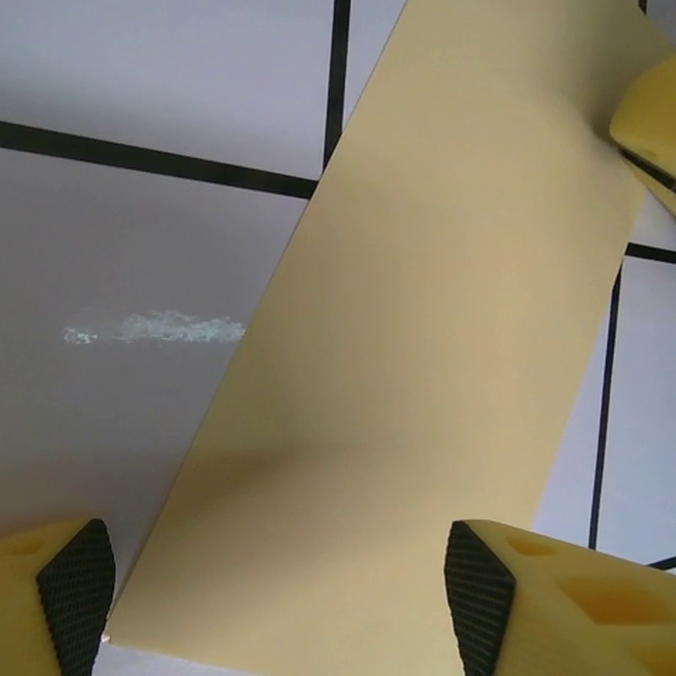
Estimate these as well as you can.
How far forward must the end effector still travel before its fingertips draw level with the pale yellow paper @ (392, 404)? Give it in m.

The pale yellow paper @ (392, 404) is 0.035 metres ahead.

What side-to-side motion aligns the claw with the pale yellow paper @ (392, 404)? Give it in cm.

2.5 centimetres to the right, approximately.

